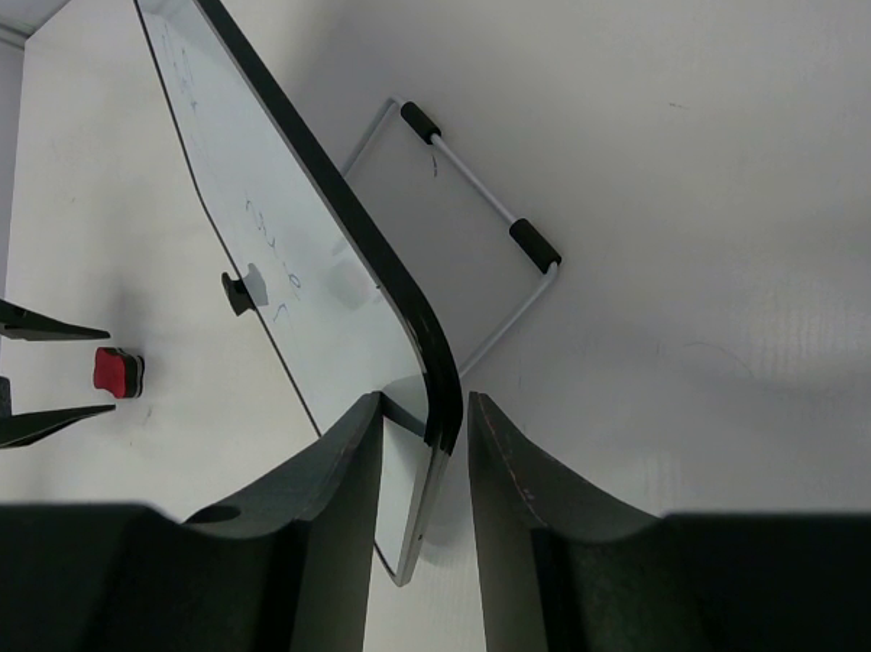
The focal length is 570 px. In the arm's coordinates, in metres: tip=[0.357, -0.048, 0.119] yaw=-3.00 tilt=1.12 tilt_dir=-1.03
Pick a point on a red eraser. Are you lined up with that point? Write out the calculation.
Red eraser: pixel (119, 370)
Spot straight below the gripper: (590, 403)
Error right in the image ≈ -0.427 m
Error up in the image ≈ 0.028 m
Image right, in the arm's axes = (cos(yaw), sin(yaw)) = (cos(-3.00), sin(-3.00)) = (-0.990, -0.141)
Image up, in the arm's axes = (-sin(yaw), cos(yaw)) = (0.141, -0.990)
Move = error right × image right + error up × image up = -0.427 × (-0.990, -0.141) + 0.028 × (0.141, -0.990) = (0.427, 0.032) m
Target = tip + move = (0.357, -0.048) + (0.427, 0.032) = (0.784, -0.016) m
Length of the move = √(0.427² + 0.032²) = 0.428 m
Lined up (within 0.02 m)? 0.428 ≥ 0.02, so no
